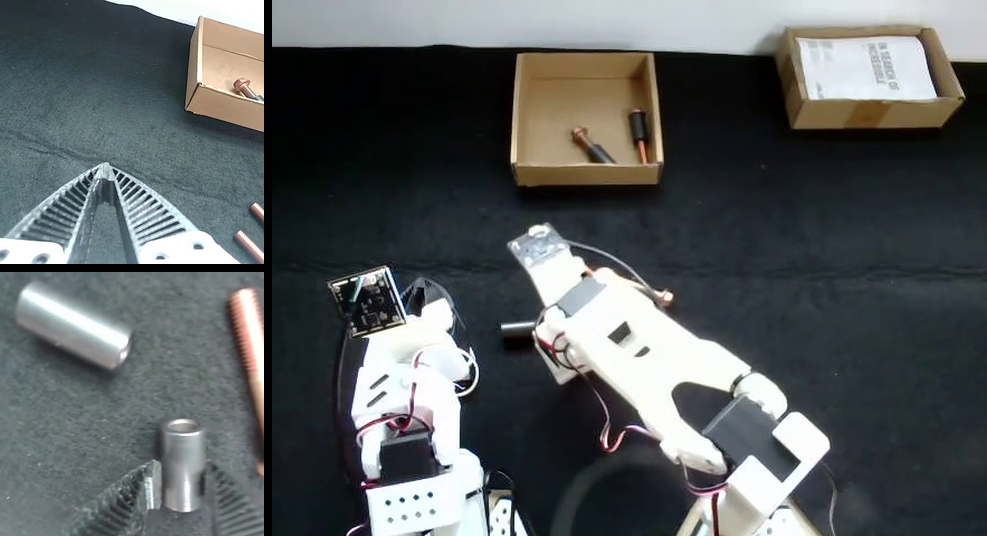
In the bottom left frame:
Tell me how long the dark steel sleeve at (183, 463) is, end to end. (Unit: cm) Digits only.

4.0

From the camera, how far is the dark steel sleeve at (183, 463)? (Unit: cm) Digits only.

11.9

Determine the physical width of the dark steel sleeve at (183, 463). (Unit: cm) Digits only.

1.9

